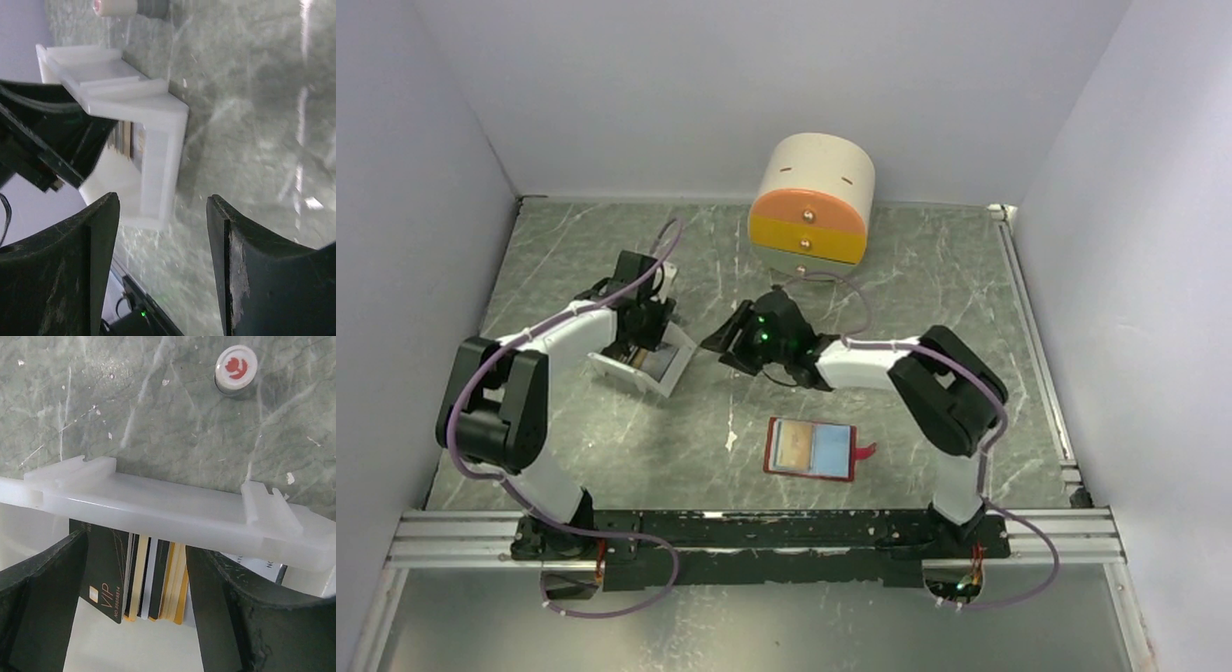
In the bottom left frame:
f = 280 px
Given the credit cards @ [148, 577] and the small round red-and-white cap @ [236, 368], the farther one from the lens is the credit cards.
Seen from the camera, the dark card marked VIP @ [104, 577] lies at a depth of one hundred seventy-nine millimetres.
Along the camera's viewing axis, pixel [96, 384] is one hundred sixty-six millimetres out.
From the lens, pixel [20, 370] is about one hundred seventy-two millimetres away.
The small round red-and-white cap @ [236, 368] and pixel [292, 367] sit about sixty-one millimetres from each other.
